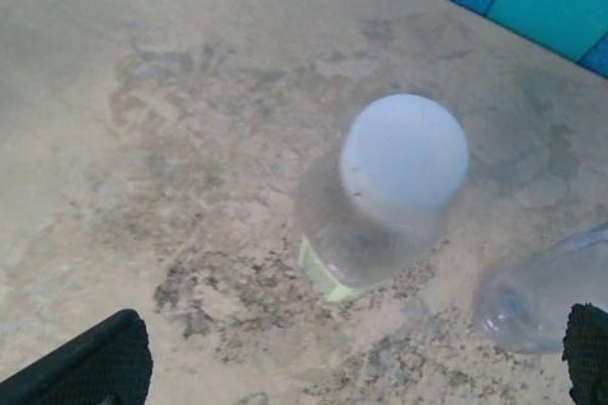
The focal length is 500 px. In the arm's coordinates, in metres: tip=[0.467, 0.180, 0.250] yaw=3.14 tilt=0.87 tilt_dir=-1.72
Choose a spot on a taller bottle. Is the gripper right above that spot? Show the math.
Taller bottle: at (372, 199)
Going straight down, the gripper lands at: (297, 353)
Offset right in the image ≈ 0.012 m
Offset up in the image ≈ 0.042 m
Image right, in the arm's axes = (cos(yaw), sin(yaw)) = (cos(3.14), sin(3.14)) = (-1.000, 0.002)
Image up, in the arm's axes = (-sin(yaw), cos(yaw)) = (-0.002, -1.000)
Move = offset right * image right + offset up * image up = 0.012 * (-1.000, 0.002) + 0.042 * (-0.002, -1.000) = (-0.012, -0.042) m
Goal = tip + move = (0.467, 0.180) + (-0.012, -0.042) = (0.455, 0.138) m
Length of the move = sqrt((-0.012)^2 + (-0.042)^2) = 0.044 m
Lined up (within 0.02 m)? 0.044 >= 0.02, so no
